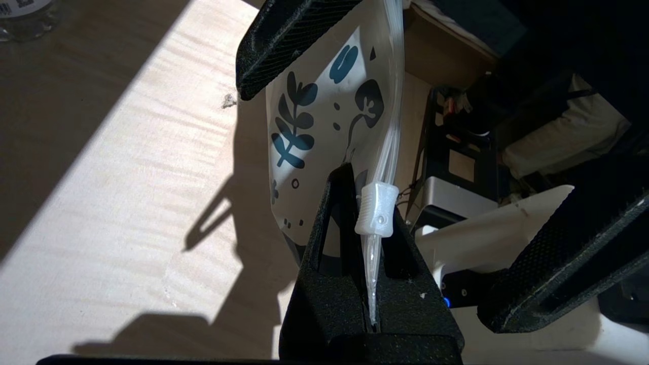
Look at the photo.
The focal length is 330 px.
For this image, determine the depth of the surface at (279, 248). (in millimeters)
Maybe 243 mm.
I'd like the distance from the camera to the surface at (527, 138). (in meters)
Its depth is about 1.525 m.
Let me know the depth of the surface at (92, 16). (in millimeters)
Its depth is about 249 mm.
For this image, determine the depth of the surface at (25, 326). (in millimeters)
About 169 mm from the camera.
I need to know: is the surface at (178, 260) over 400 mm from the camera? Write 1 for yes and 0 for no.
0
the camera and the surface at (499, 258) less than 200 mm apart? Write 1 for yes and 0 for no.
0
